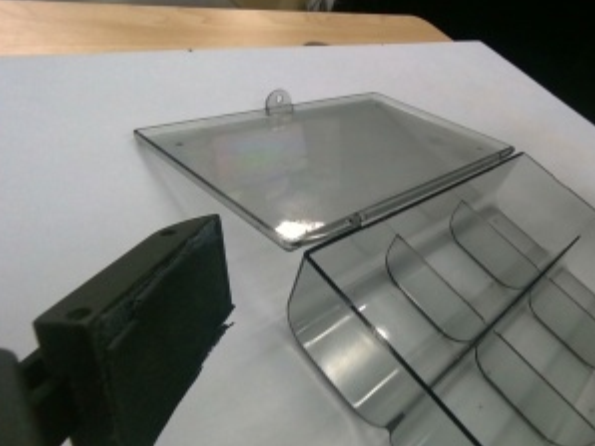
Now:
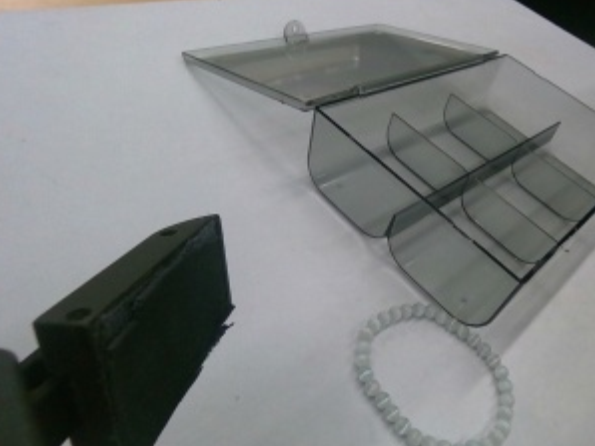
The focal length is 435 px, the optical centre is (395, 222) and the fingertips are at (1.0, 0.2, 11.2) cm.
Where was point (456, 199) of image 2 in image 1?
[469, 351]
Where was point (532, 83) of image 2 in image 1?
[553, 190]
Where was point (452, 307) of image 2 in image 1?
out of view
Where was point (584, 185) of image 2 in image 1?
out of view
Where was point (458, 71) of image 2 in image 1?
[472, 178]
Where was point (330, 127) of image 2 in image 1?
[320, 281]
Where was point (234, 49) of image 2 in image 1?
[203, 124]
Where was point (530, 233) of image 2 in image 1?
[556, 405]
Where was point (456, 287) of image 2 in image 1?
out of view
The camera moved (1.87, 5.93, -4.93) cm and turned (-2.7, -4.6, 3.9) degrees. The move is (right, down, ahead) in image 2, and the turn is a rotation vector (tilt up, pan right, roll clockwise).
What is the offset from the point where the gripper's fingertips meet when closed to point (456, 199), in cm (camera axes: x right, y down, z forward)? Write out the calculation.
Same point in image 1: (469, 351)
Lens distortion: small
With the camera's turn undone = (469, 351) rotated by (2.7, 4.6, -3.9) degrees = (512, 325)
Shift in y = 325 - 199 = 126 px
Pixels from centre = 325 - 222 = 103 px
Depth = (focal length · move down - pixels from centre · move ahead) / shift = (435 · 5.93 - 103 · (-4.93)) / 126 = (2579.55 - (-507.79)) / 126 = 3087.34 / 126 = 24.5 cm
Right of the camera = (x - centre x) · depth / focal length = (456 - 395) · 24.5 / 435 = 3.4 cm
Down from the camera = (y - centre y) · depth / focal length = (199 - 222) · 24.5 / 435 = -1.3 cm
Offset = (right, down, depth) - fingertips = (3.4, -1.3, 24.5) - (1.0, 0.2, 11.2) = (2.4, -1.5, 13.3) cm
Between the fingers? no
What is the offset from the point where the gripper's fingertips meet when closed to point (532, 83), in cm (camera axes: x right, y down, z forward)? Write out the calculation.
Same point in image 1: (553, 190)
Lens distortion: small
With the camera's turn undone = (553, 190) rotated by (2.7, 4.6, -3.9) degrees = (591, 156)
Shift in y = 156 - 83 = 73 px
Pixels from centre = 156 - 222 = -66 px
Depth = (focal length · move down - pixels from centre · move ahead) / shift = (435 · 5.93 - (-66) · (-4.93)) / 73 = (2579.55 - 325.38) / 73 = 2254.17 / 73 = 30.9 cm
Right of the camera = (x - centre x) · depth / focal length = (532 - 395) · 30.9 / 435 = 9.7 cm
Down from the camera = (y - centre y) · depth / focal length = (83 - 222) · 30.9 / 435 = -9.9 cm
Offset = (right, down, depth) - fingertips = (9.7, -9.9, 30.9) - (1.0, 0.2, 11.2) = (8.7, -10.1, 19.7) cm
Between the fingers? no
